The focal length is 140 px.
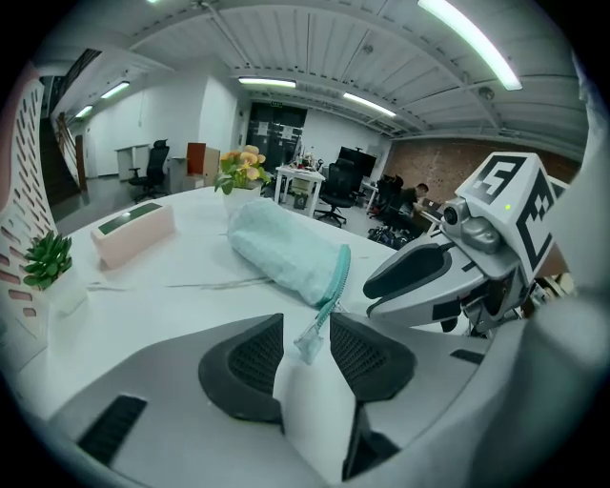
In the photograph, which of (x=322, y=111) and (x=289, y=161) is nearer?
(x=289, y=161)

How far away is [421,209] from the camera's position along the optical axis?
2.03 metres

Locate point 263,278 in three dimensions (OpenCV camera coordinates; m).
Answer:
(-0.053, 0.044, 0.174)

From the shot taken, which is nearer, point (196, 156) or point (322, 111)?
point (196, 156)

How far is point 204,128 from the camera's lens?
2071 mm

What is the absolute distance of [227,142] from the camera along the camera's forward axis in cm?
306.0

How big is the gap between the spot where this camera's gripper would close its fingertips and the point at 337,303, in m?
0.05

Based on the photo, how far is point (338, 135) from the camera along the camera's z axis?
380.9 centimetres

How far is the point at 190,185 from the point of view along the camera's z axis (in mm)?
2099

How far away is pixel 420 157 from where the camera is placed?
108.06 inches

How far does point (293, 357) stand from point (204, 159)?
3.39 metres

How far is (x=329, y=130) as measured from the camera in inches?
147.31

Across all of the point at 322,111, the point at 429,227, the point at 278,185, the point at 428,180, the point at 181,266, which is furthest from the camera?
the point at 322,111

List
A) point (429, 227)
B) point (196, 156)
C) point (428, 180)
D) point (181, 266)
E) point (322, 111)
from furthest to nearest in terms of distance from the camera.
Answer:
point (322, 111) > point (428, 180) > point (196, 156) > point (429, 227) > point (181, 266)

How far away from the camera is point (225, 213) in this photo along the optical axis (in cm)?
30.3

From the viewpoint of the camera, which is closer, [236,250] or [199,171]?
[236,250]

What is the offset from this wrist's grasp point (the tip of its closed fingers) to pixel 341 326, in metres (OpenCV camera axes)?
(0.014, -0.002, -0.030)

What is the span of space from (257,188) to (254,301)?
237mm

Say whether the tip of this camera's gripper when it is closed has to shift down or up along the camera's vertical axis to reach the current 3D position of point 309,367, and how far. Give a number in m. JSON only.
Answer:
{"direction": "down", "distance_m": 0.051}

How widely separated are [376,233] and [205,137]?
12.089 feet

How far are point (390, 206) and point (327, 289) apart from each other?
98.75 inches

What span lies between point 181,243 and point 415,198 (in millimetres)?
2801

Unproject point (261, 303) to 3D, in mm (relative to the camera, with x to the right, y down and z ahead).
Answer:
(-48, 65, 145)

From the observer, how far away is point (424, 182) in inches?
103.35

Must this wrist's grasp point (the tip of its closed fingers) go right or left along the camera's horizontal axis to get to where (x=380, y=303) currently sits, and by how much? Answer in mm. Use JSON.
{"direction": "right", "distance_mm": 58}

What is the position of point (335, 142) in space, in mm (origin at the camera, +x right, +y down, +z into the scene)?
(947, -3176, 3906)

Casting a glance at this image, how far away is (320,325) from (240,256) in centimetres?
14.3
